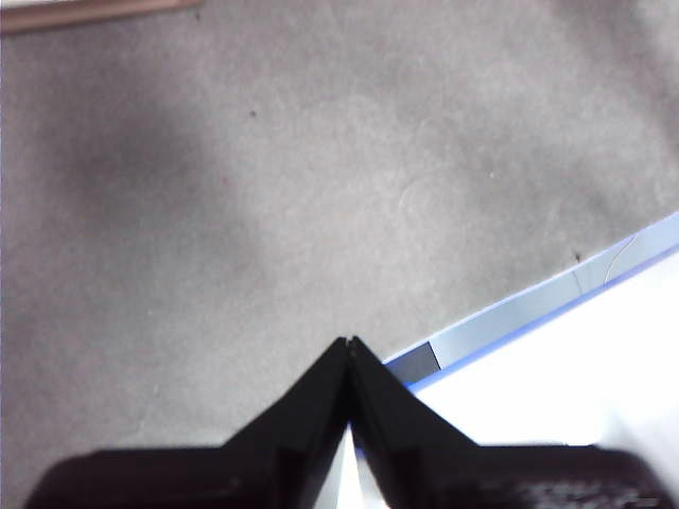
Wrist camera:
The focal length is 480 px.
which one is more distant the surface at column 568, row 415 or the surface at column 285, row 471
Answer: surface at column 568, row 415
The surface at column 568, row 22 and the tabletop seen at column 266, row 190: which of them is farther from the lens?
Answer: surface at column 568, row 22
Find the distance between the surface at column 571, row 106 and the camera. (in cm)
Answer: 41.9
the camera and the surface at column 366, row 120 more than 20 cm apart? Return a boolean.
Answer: True
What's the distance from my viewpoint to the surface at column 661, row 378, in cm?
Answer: 40.7
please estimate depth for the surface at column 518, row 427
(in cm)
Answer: 35.1
